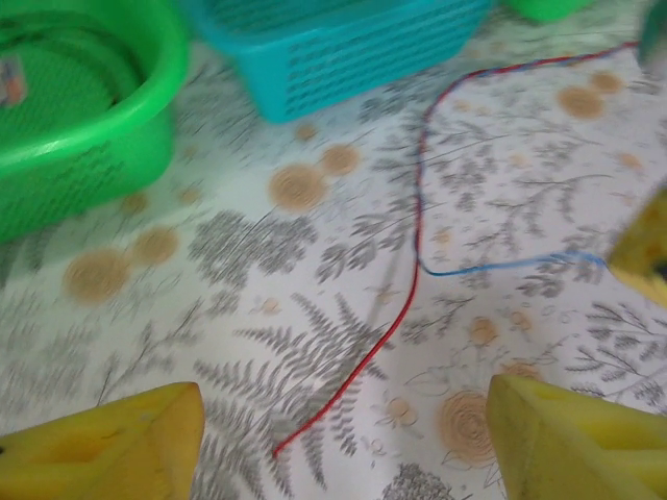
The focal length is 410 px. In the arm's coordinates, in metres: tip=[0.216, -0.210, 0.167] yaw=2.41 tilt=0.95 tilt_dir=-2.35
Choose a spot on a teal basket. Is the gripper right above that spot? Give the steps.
Teal basket: at (304, 56)
Where the gripper would land: (327, 439)
Offset right in the picture ≈ -0.018 m
Offset up in the picture ≈ 0.211 m
Picture right, in the arm's axes = (cos(yaw), sin(yaw)) = (cos(2.41), sin(2.41)) = (-0.744, 0.668)
Picture up, in the arm's axes = (-sin(yaw), cos(yaw)) = (-0.668, -0.744)
Move = offset right × picture right + offset up × picture up = -0.018 × (-0.744, 0.668) + 0.211 × (-0.668, -0.744) = (-0.128, -0.169) m
Goal = tip + move = (0.216, -0.210) + (-0.128, -0.169) = (0.088, -0.379) m
Length of the move = √((-0.128)² + (-0.169)²) = 0.212 m
Lined up (within 0.02 m)? 0.212 ≥ 0.02, so no
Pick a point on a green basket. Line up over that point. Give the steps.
Green basket: at (87, 141)
Where the gripper would land: (327, 439)
Offset right in the picture ≈ -0.120 m
Offset up in the picture ≈ 0.126 m
Picture right, in the arm's axes = (cos(yaw), sin(yaw)) = (cos(2.41), sin(2.41)) = (-0.744, 0.668)
Picture up, in the arm's axes = (-sin(yaw), cos(yaw)) = (-0.668, -0.744)
Move = offset right × picture right + offset up × picture up = -0.120 × (-0.744, 0.668) + 0.126 × (-0.668, -0.744) = (0.005, -0.174) m
Goal = tip + move = (0.216, -0.210) + (0.005, -0.174) = (0.221, -0.384) m
Length of the move = √(0.005² + (-0.174)²) = 0.174 m
Lined up before the move (within 0.02 m)? 0.174 ≥ 0.02, so no
